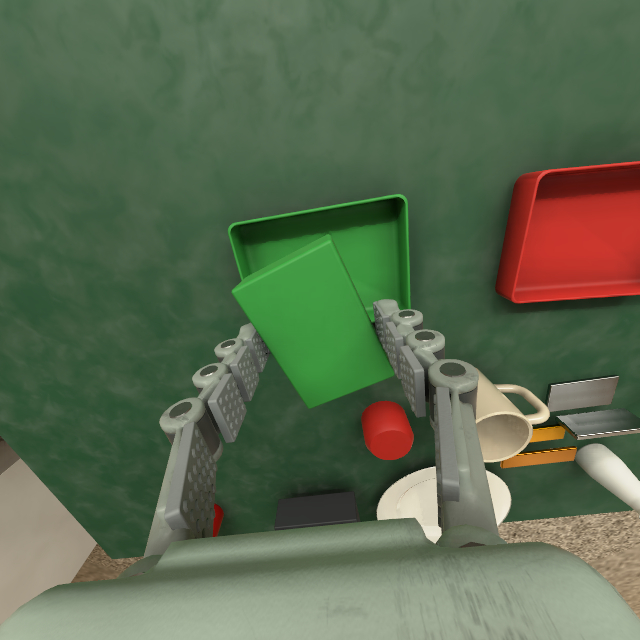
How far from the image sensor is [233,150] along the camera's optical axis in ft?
0.88

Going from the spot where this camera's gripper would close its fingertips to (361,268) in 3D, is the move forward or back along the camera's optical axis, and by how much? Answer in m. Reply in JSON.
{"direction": "forward", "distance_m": 0.161}

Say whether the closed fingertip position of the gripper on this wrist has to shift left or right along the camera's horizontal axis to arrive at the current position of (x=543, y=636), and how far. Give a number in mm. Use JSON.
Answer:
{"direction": "right", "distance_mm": 23}

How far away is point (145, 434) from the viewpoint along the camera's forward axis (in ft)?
1.40

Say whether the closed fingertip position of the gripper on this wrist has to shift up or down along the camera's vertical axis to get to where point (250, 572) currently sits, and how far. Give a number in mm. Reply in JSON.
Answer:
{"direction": "down", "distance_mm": 24}

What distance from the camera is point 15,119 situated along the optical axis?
0.26 m

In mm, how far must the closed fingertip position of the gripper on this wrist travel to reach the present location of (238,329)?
226

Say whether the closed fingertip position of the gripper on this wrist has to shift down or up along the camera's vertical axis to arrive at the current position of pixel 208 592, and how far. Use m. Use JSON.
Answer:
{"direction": "down", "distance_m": 0.025}

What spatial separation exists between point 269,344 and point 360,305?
0.06 meters

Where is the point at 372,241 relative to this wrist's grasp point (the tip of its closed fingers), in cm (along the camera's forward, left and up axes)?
(14.9, -6.0, 10.0)

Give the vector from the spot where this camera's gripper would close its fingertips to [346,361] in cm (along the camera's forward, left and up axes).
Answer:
(0.6, -1.6, -1.3)

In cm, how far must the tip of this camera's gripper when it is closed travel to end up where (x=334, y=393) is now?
3.9

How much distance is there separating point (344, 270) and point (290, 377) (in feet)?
0.24

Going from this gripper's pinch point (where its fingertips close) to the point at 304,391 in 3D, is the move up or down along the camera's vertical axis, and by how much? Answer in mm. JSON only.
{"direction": "down", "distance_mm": 33}

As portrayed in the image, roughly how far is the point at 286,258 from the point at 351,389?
0.09 meters

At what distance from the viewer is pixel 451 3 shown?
22.3 centimetres

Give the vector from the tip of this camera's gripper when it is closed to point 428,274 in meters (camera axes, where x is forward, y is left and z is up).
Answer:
(0.166, -0.130, 0.066)

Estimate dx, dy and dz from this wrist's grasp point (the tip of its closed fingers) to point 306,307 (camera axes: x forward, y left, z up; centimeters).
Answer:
(-0.7, 0.7, 1.8)

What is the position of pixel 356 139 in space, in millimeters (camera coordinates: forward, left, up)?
(262, -36, 179)

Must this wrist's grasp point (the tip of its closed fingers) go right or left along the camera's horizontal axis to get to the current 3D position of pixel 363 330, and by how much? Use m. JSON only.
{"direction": "right", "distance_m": 0.025}
